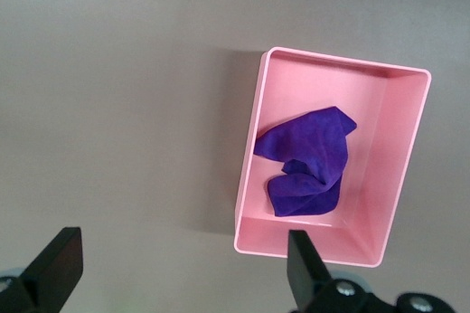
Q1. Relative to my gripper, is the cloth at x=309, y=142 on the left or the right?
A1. right

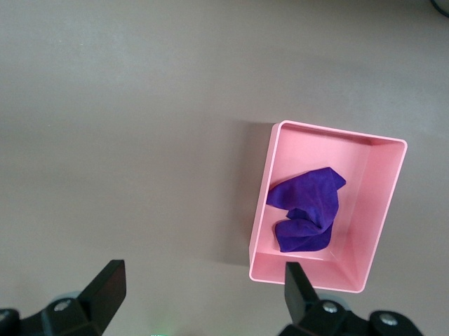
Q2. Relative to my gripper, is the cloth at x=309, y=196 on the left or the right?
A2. right

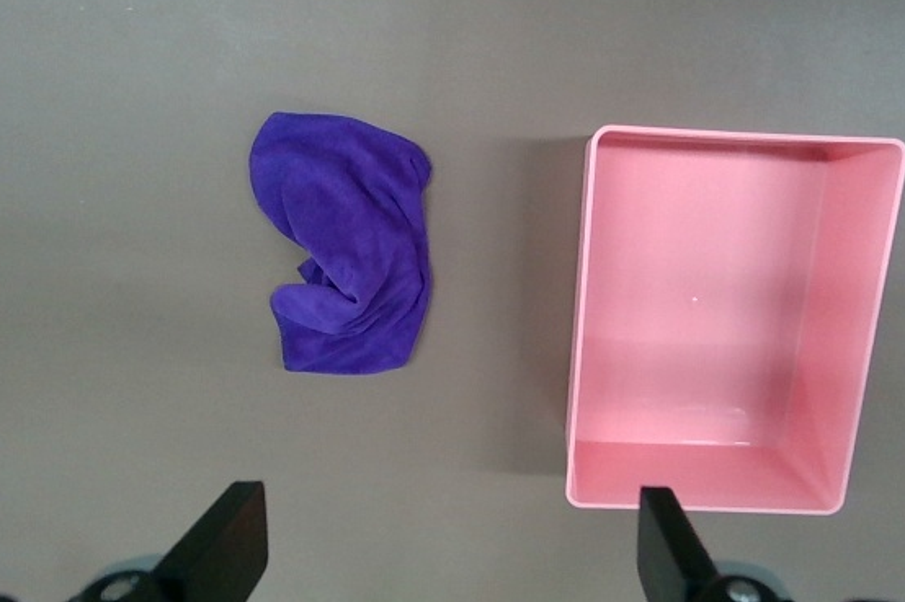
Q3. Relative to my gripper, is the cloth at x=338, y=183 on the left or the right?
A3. left

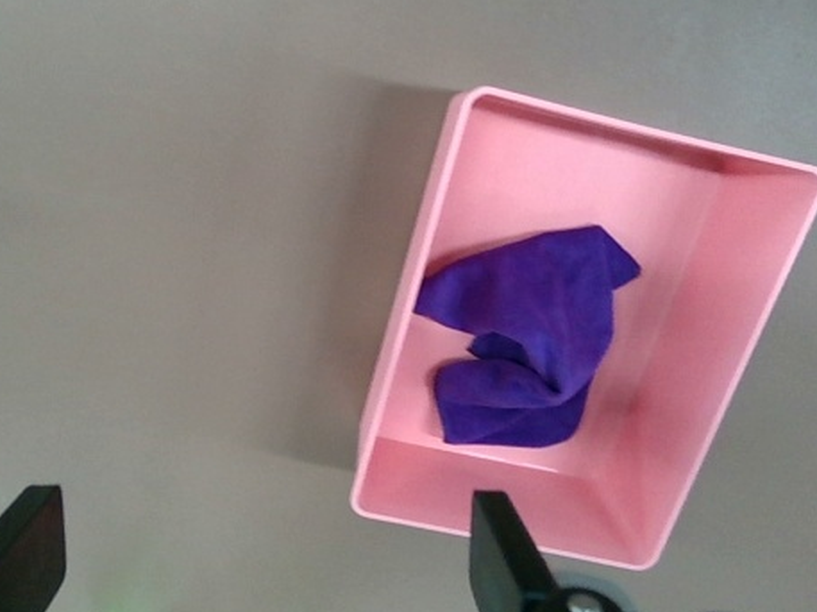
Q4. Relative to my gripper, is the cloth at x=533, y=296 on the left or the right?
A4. right

